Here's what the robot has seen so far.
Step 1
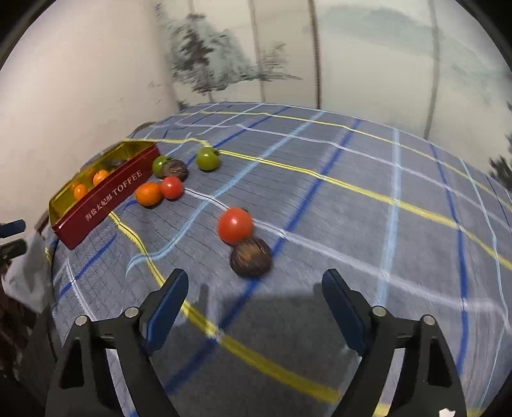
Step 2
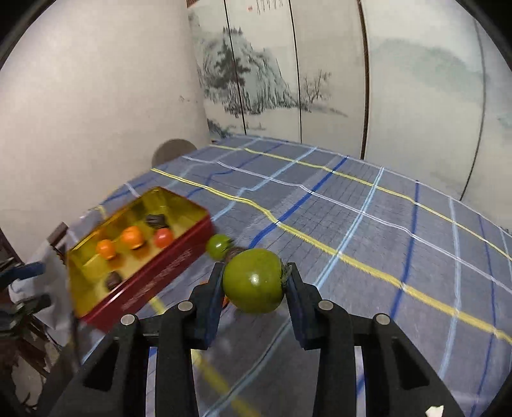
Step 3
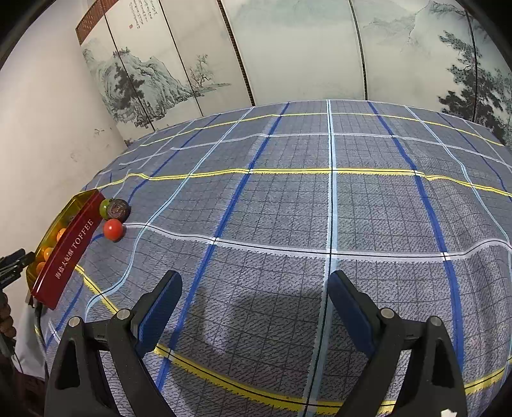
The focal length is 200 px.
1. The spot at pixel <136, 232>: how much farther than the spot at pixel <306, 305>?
10.7 cm
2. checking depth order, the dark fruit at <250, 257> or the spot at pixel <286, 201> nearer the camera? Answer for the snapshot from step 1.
The dark fruit at <250, 257>
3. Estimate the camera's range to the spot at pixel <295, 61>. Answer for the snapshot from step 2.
83.7 cm
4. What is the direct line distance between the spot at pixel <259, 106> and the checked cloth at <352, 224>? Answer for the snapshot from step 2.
120.5 cm
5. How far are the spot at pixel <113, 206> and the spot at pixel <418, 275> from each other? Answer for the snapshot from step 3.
38.1 cm
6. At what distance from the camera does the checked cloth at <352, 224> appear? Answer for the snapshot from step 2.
29.1 cm
